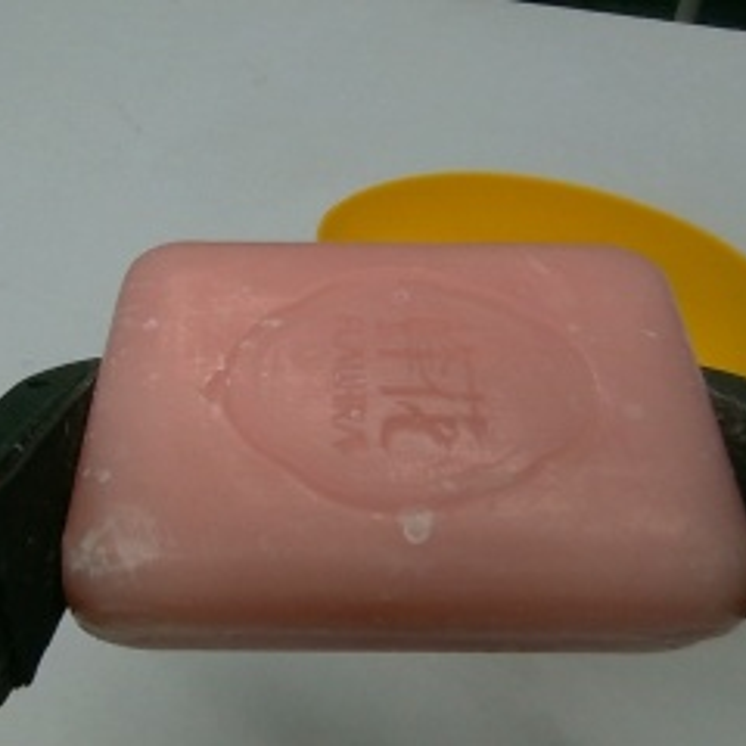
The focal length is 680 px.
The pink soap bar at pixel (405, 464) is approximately 0.049 metres in width.
